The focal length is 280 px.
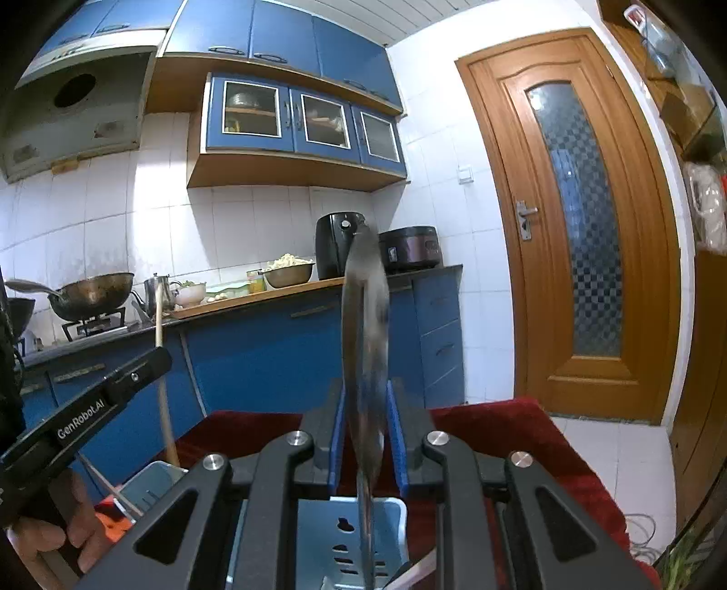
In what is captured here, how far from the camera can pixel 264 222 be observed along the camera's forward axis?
1.18 metres

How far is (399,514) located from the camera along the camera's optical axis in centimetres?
11.0

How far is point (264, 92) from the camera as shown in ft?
2.65

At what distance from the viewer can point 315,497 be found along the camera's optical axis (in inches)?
2.60

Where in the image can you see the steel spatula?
[365,318]

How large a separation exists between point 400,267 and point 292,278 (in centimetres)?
54.0

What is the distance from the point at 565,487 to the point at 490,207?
126.5cm

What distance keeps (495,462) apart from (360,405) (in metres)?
0.06

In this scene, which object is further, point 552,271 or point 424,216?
point 424,216

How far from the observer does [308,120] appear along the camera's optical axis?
963 millimetres

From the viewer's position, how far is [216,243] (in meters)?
1.03

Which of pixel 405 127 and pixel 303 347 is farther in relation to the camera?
pixel 405 127

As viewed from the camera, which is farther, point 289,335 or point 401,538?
point 289,335

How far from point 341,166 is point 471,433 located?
3.896 feet

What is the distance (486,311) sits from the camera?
129.9cm

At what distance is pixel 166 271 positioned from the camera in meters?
0.88

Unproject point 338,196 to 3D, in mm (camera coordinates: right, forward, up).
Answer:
(-146, 1466, 666)

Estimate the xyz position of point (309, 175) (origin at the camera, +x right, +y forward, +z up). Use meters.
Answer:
(-0.257, 1.181, 0.657)
